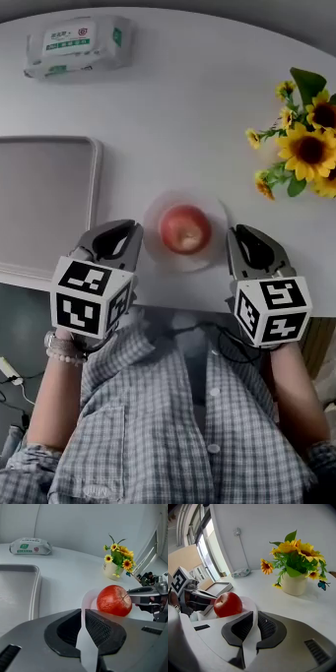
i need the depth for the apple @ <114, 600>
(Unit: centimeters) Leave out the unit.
10.6
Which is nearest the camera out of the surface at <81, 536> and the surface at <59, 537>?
surface at <59, 537>
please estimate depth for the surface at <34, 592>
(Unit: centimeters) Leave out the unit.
9.7
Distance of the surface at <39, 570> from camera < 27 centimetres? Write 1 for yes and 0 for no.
1
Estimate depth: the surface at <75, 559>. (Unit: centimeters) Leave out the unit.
31.4
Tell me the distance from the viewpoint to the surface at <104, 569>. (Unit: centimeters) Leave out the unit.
31.5
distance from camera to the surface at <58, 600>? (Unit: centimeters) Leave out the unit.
14.3
